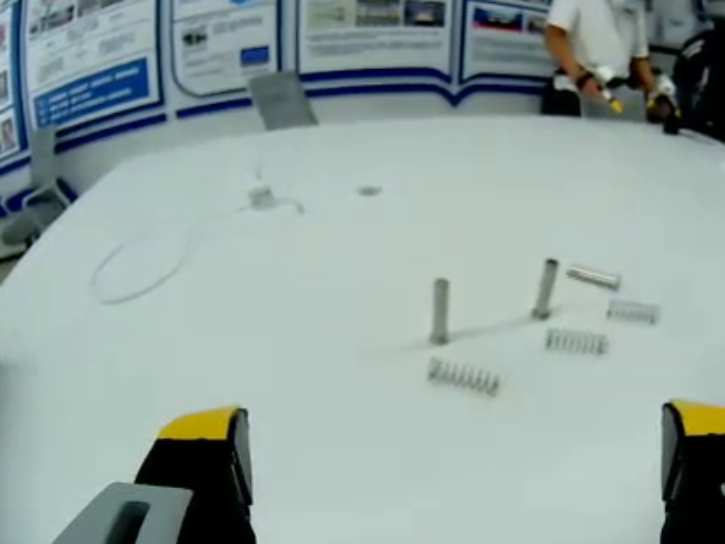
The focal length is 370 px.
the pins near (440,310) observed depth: 27.9 centimeters
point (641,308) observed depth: 28.7 centimeters
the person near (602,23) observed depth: 101.8 centimeters
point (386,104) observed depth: 212.7 centimeters
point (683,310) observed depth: 27.4 centimeters
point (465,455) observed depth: 21.1 centimeters
